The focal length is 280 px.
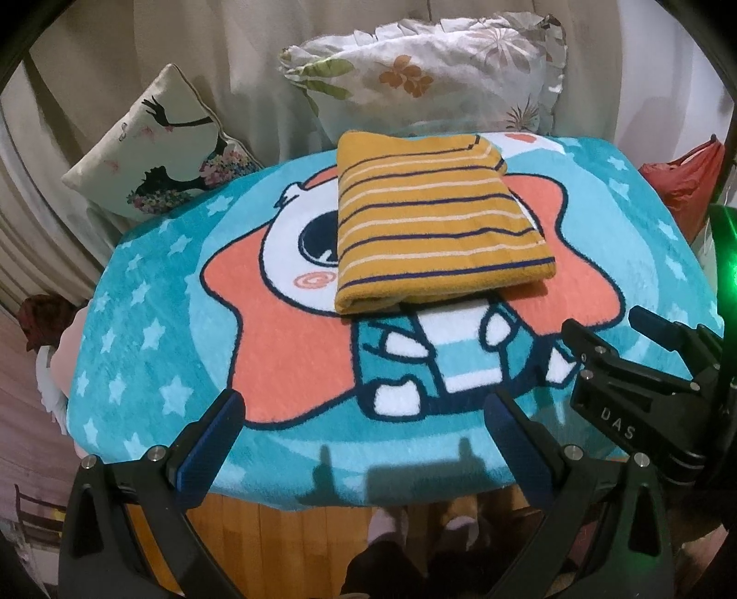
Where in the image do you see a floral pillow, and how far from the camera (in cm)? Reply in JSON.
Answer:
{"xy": [429, 74], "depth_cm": 31.7}

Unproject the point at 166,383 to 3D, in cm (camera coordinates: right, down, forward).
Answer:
(-24.8, 9.4, 28.0)

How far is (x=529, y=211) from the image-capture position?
306 millimetres

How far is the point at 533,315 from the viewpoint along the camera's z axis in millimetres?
241

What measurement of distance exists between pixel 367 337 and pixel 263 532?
1034mm

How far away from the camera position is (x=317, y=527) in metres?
0.76

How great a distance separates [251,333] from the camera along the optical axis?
289 millimetres

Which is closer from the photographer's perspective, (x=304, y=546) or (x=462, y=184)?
(x=462, y=184)

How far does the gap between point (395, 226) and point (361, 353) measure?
0.12 metres

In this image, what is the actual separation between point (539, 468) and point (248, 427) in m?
0.25

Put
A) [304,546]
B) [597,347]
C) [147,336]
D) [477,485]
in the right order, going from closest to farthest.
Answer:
[597,347] → [477,485] → [147,336] → [304,546]

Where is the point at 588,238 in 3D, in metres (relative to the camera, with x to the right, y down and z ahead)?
(0.281, -0.088, 0.267)

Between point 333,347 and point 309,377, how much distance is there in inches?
1.41

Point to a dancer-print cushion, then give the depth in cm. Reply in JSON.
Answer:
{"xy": [157, 152], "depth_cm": 32.9}

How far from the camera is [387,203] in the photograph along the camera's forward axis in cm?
27.0

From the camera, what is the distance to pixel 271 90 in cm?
36.8

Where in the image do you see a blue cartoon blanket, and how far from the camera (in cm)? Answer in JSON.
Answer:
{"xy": [152, 350], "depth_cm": 31.0}

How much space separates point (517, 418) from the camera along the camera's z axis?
8.4 centimetres

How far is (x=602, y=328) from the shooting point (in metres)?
0.21
